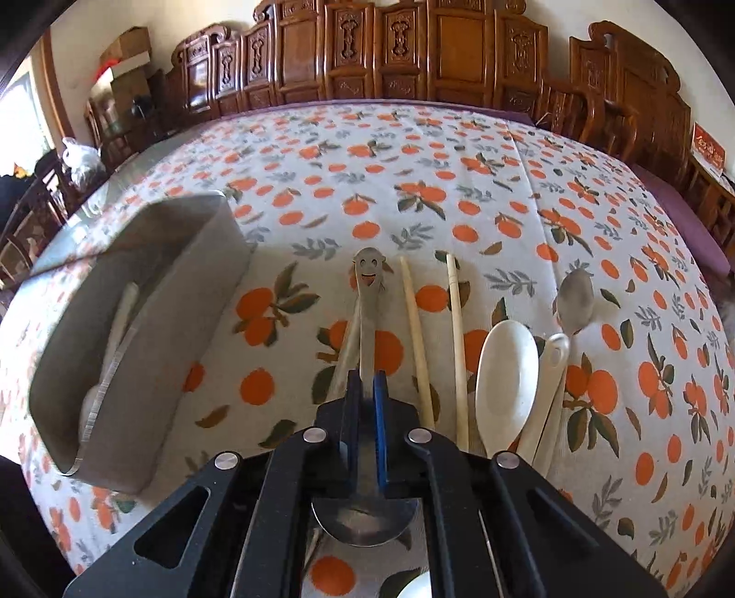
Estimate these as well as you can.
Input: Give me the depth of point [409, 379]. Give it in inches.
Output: The z-distance from the camera to point [409, 379] is 5.5in.
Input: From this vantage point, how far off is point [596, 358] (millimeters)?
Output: Point [596, 358] has a depth from the camera of 132mm.
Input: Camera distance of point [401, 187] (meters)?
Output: From the viewpoint of this photo, point [401, 187] is 0.247m away.
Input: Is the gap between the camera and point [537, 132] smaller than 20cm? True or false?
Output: false
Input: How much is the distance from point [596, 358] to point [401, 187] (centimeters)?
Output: The segment joining point [596, 358] and point [401, 187] has a length of 21.6cm.
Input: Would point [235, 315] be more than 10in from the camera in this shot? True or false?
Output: false
